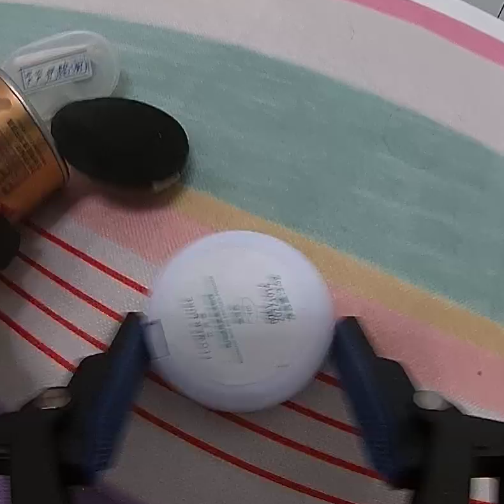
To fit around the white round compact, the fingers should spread 52 millimeters.
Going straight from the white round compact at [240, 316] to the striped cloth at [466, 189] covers 107 millimeters.
